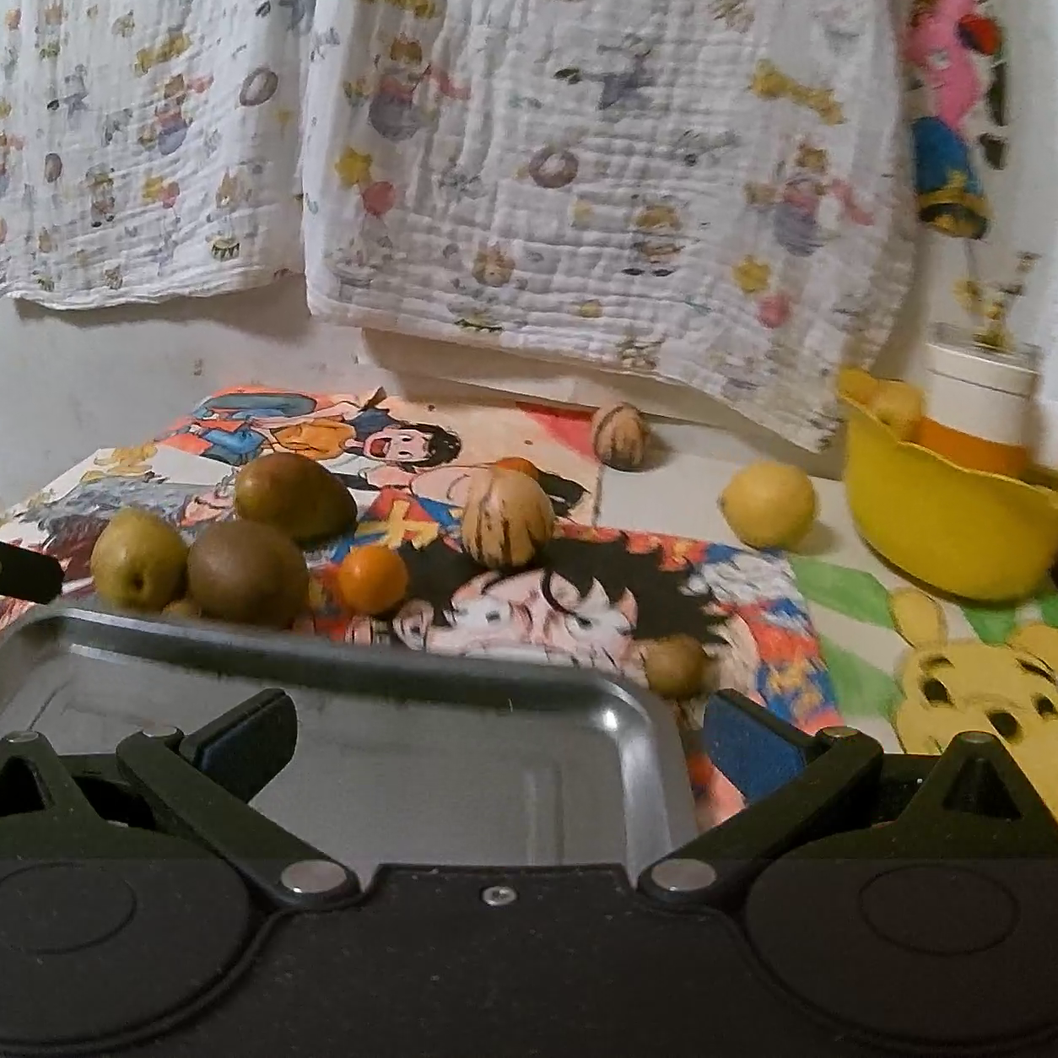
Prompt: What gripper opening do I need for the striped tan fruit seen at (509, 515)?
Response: 1.9 inches.

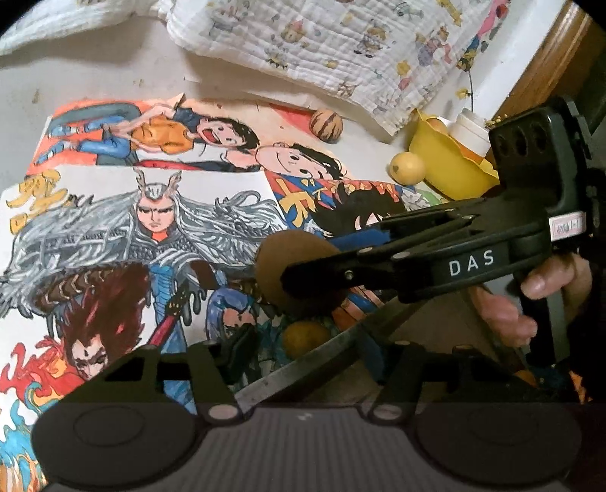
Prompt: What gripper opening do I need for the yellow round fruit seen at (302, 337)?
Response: 1.1 inches.

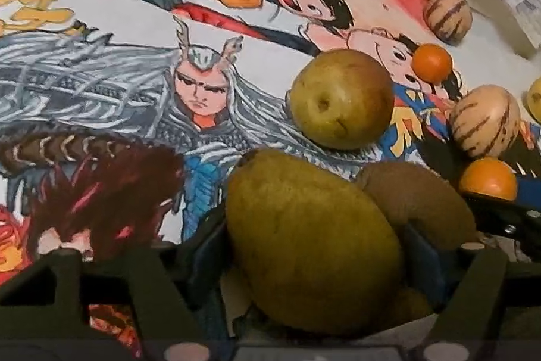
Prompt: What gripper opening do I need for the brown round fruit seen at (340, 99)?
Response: 2.0 inches.

